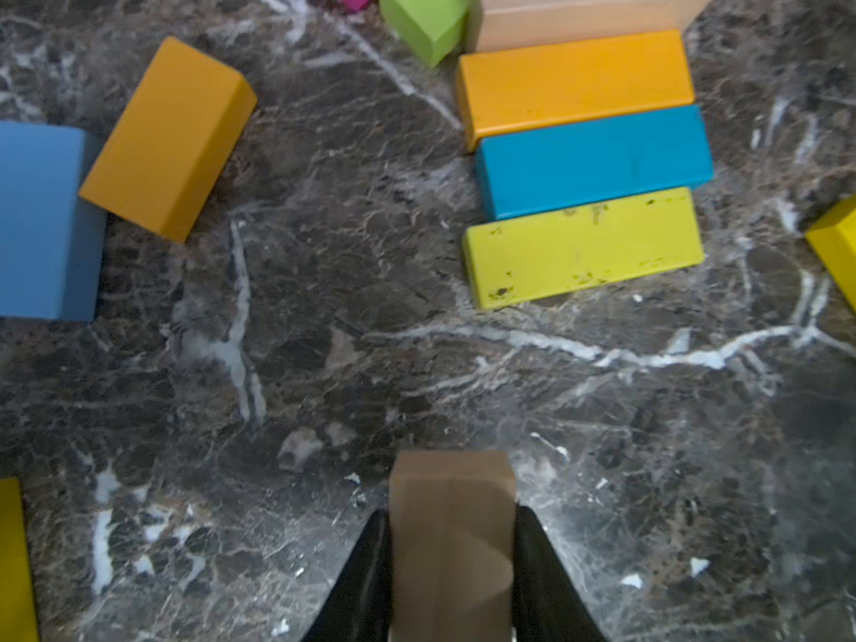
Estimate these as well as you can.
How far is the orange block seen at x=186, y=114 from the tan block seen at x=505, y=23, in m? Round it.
0.11 metres
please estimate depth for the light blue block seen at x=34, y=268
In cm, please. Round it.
12 centimetres
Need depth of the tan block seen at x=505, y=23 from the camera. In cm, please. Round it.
13 centimetres
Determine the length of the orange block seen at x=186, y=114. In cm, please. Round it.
6 centimetres
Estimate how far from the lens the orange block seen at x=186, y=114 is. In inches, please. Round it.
5 inches
